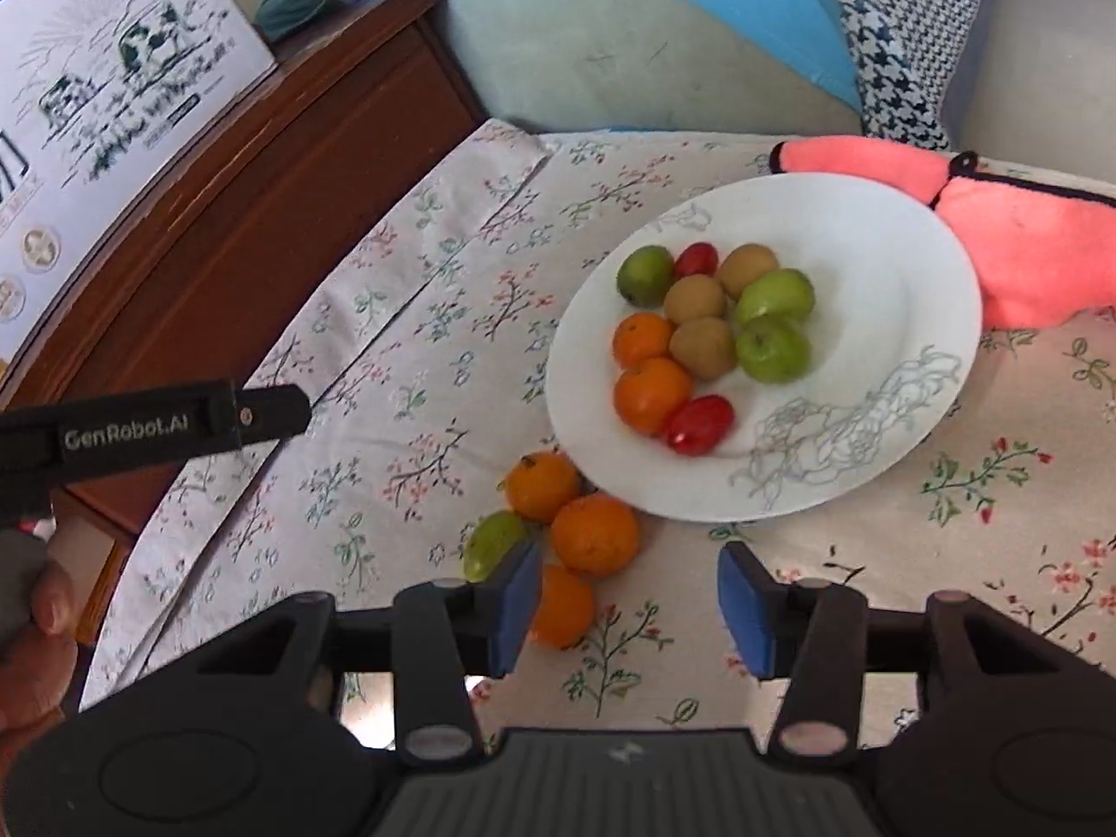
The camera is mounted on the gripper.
Prompt: If the white plate at pixel 892,329 were used as a stand-in for the size of the brown fruit at pixel 702,345, would that underestimate or overestimate the size of the brown fruit at pixel 702,345?
Response: overestimate

Prompt: If you resized a life-size image of the white plate at pixel 892,329 to match the actual dimensions of the green fruit at pixel 773,349, would you be enlarging it?
Response: no

